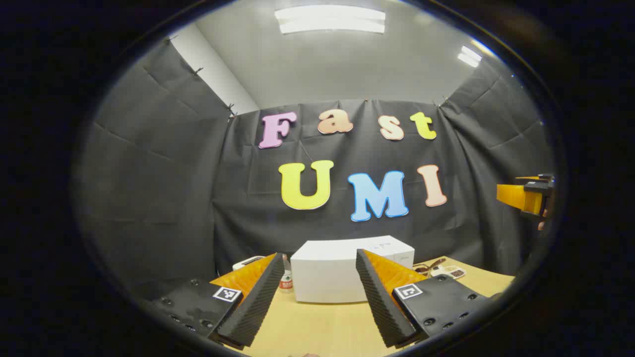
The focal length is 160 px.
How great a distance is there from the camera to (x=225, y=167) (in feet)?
3.334

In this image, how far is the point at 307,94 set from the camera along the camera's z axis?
7.532ft

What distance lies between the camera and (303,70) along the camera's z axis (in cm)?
179.2

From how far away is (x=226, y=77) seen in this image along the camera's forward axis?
1.528 meters

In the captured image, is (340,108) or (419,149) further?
(340,108)

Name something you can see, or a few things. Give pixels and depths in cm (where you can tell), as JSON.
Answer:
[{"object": "wooden table", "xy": [317, 327]}, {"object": "small bottle", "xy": [285, 281], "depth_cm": 57.0}, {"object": "white microwave", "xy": [328, 277], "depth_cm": 45.4}]

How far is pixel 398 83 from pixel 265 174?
7.794 ft

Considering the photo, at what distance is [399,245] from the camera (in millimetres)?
510

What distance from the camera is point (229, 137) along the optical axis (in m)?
1.111

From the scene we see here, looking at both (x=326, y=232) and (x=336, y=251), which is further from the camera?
(x=326, y=232)

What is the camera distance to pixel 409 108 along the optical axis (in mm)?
1116

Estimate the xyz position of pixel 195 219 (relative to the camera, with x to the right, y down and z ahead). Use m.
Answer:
(-0.758, 0.265, 0.747)

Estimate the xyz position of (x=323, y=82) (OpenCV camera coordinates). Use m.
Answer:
(0.090, -1.787, 2.021)

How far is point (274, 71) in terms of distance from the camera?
5.791 ft

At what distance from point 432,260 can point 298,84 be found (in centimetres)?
291.7

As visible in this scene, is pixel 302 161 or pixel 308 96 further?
pixel 308 96

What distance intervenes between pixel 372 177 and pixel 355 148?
247 millimetres

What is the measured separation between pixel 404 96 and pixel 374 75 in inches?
26.71
